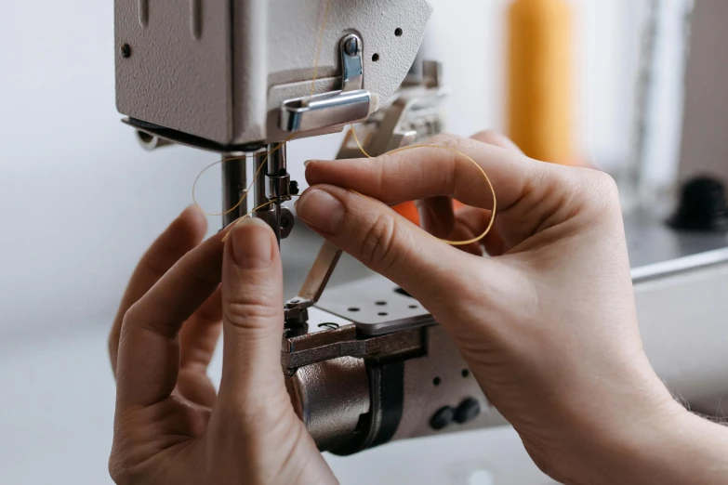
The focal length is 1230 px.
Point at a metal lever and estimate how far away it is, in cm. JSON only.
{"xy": [333, 100], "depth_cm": 46.6}
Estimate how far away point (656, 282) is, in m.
0.65
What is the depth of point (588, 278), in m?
0.49
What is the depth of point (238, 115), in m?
0.45
